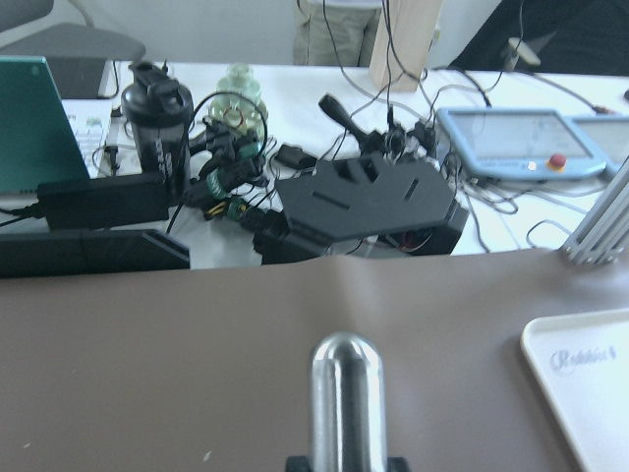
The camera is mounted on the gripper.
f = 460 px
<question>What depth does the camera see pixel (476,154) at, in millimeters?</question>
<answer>882 millimeters.</answer>
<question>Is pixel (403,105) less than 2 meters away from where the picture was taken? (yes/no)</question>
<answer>Yes.</answer>
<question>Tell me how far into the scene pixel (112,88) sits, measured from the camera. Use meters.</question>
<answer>0.925 meters.</answer>
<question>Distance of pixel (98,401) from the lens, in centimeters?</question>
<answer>40.4 centimeters.</answer>
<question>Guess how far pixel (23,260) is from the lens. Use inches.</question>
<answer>18.6 inches.</answer>
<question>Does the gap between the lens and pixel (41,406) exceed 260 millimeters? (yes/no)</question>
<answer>Yes.</answer>
